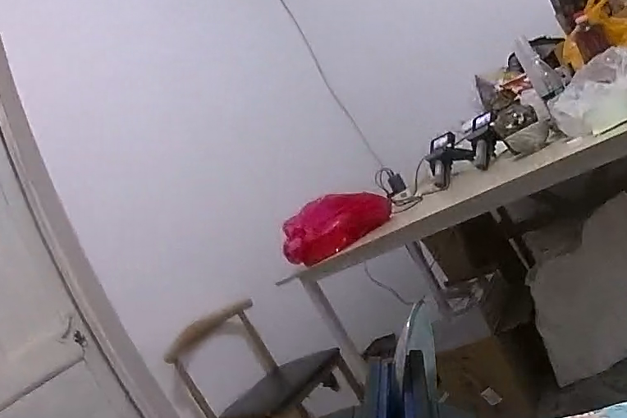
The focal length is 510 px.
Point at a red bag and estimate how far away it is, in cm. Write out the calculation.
Location: (329, 222)
Endpoints: (283, 250), (379, 195)
Span in pixels = √((379 − 283)² + (250 − 195)²) = 111 px
True span ≈ 30.5 cm
Depth = focal length × true span / span in pixels = 510 × 30.5 / 111 = 140.1 cm
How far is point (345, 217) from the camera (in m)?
1.341
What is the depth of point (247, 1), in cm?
244.3
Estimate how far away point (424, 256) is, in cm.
214.0
